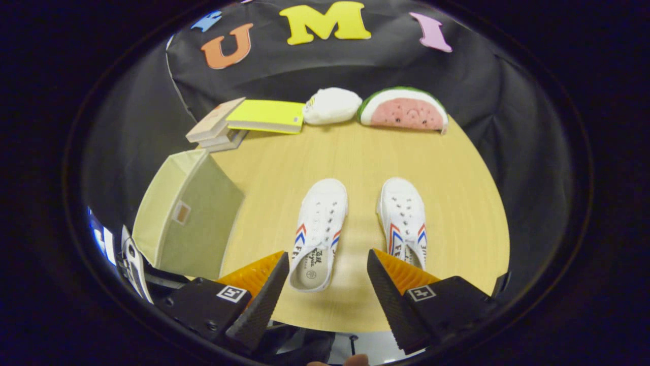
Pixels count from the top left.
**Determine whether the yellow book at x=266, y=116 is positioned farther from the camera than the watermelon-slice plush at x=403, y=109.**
Yes.

